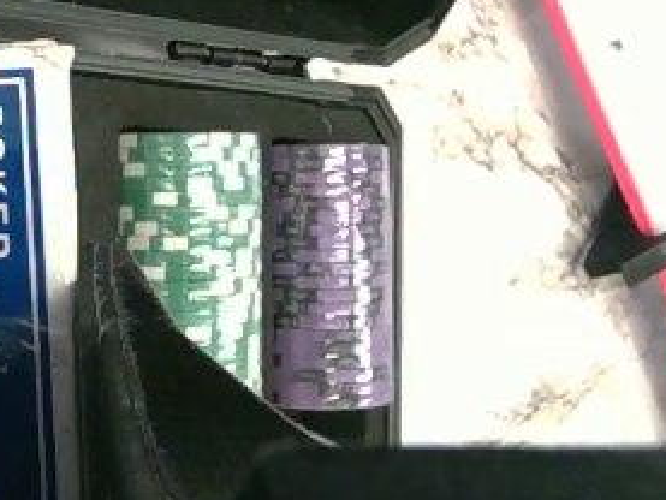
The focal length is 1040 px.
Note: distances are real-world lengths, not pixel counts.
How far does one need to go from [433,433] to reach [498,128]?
0.422ft

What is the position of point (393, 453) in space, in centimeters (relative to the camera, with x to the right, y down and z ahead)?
(0.2, 0.7, 3.7)

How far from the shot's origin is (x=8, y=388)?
0.122 metres

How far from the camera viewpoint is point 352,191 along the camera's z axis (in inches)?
10.86

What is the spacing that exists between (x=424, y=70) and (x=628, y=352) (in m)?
0.209

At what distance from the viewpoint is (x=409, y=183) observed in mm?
413

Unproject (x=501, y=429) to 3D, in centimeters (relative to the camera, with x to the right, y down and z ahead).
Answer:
(6.5, 7.3, 46.9)

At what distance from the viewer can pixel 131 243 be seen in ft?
0.767

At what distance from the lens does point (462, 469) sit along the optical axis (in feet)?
0.121

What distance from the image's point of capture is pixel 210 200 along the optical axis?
0.235m

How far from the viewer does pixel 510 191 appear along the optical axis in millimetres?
471

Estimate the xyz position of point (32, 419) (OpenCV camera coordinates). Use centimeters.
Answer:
(-3.6, 2.1, 12.2)

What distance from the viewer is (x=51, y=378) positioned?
0.404ft

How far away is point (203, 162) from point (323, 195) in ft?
0.156

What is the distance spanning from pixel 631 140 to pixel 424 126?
0.367 ft

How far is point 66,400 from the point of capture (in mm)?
124

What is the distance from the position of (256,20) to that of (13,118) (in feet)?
0.500
